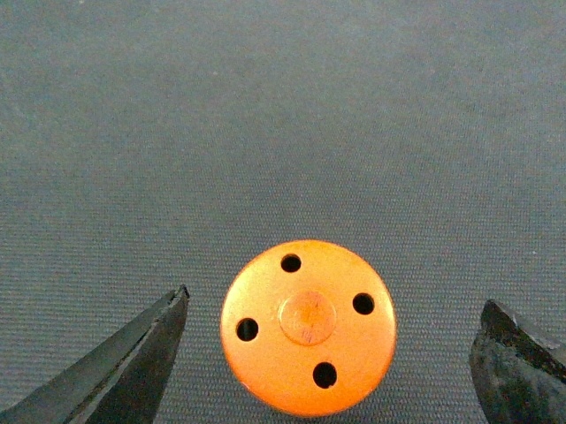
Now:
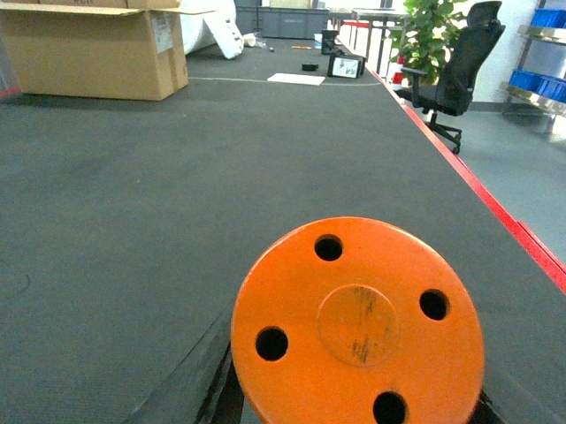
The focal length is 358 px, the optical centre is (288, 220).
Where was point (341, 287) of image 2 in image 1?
moved
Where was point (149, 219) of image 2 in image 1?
[115, 78]
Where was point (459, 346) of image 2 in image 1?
moved
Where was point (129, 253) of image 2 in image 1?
[79, 160]
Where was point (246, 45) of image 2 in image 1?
out of view
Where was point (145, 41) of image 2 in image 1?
out of view
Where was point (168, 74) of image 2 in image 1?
out of view
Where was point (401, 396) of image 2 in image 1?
on the gripper
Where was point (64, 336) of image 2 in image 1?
out of view
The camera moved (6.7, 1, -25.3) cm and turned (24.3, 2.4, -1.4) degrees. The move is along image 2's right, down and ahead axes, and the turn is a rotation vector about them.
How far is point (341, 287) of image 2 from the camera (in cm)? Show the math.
In image 1: it moved, so can't triangulate
Estimated depth ≈ 6.7 cm
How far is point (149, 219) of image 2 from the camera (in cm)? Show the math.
In image 1: (115, 78)
Lens distortion: small
With the camera's turn undone = (115, 78) rotated by (-24.3, -2.4, 1.4) degrees = (111, 231)
Disparity in x = 111 − 149 = -38 px
Pixels from centre = 111 − 288 = -177 px
Depth = (focal length × move right − pixels from centre × move ahead) / disparity = (358 × 6.7 − (-177) × (-25.3)) / (-38) = (2398.6 − 4478.1) / (-38) = -2079.5 / (-38) = 54.7 cm
